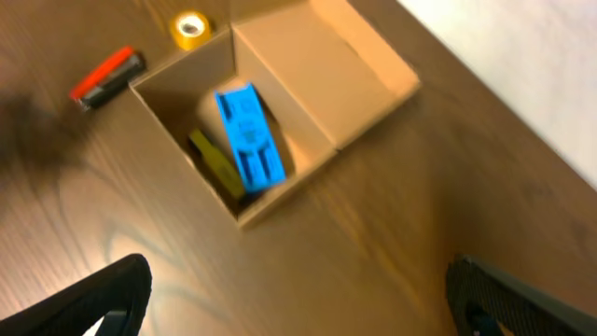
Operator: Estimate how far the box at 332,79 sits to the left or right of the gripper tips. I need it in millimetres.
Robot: About 43 mm to the right, I think.
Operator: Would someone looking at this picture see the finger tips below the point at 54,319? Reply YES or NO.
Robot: NO.
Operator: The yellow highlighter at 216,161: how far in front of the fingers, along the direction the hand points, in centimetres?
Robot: Something like 28.8 cm.
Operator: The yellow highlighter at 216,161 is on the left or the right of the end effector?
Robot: Left, judging by the image.
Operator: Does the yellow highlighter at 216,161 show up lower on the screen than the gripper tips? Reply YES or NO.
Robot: NO.
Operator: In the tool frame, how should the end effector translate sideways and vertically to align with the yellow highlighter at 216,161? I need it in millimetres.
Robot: It's 104 mm to the left and 87 mm down in the gripper's frame.
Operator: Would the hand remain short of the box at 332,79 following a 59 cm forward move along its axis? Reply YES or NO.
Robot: NO
